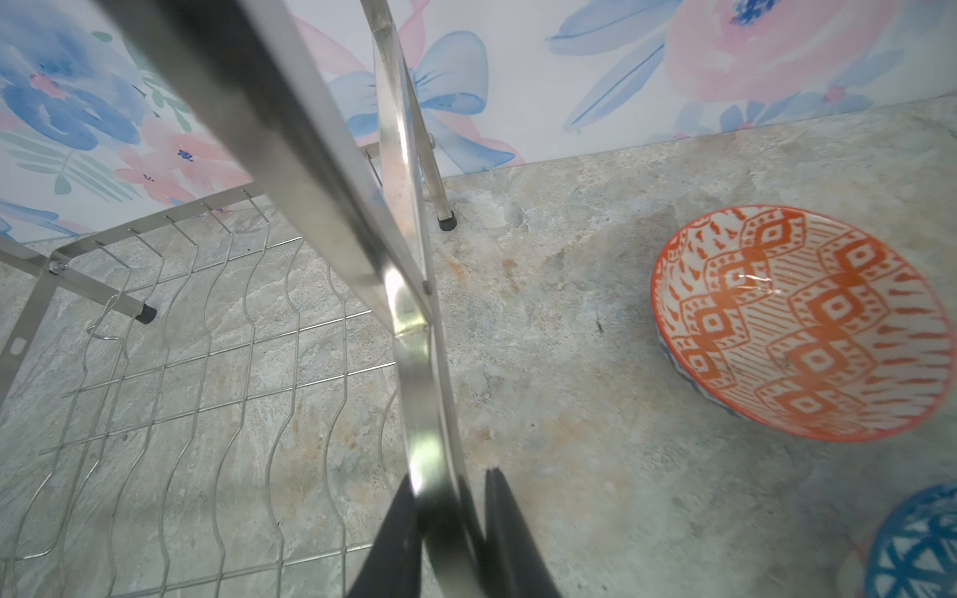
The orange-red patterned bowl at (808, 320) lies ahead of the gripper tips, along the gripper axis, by 10.3 centimetres.
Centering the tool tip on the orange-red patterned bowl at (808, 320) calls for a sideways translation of 20.6 centimetres right.
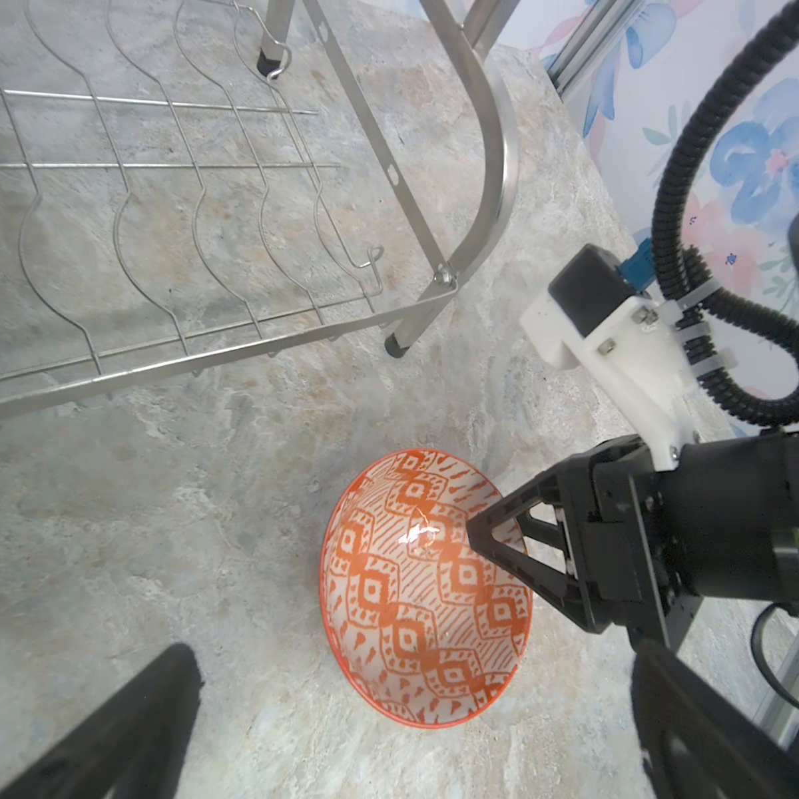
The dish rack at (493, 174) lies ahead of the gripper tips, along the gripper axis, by 17.1 centimetres.
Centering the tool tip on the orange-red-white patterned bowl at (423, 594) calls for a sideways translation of 0.6 centimetres right.
